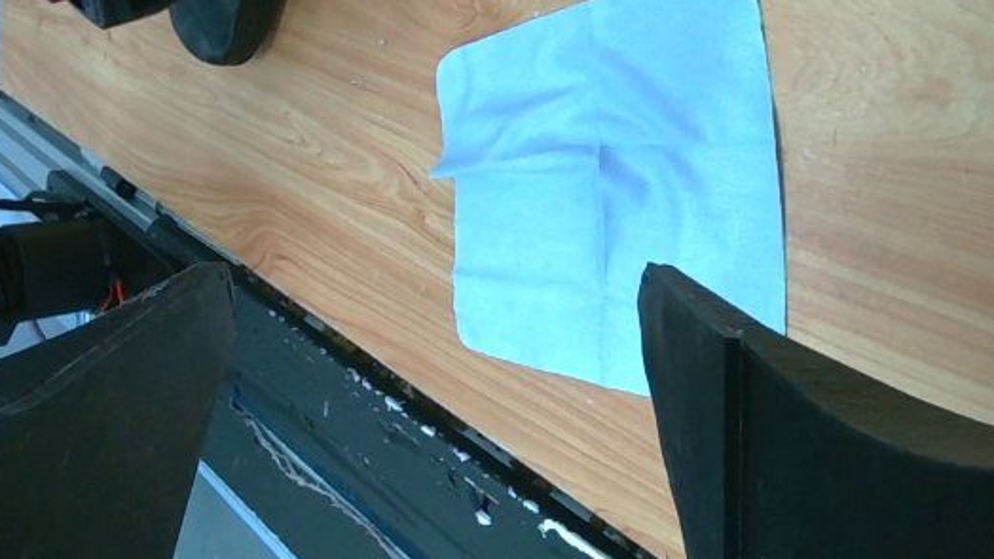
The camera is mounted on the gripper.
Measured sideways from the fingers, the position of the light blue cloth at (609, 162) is 5 cm to the right.
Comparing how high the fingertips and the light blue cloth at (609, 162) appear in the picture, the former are lower.
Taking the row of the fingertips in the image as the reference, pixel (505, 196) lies above it.
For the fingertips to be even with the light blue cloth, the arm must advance 10 cm.
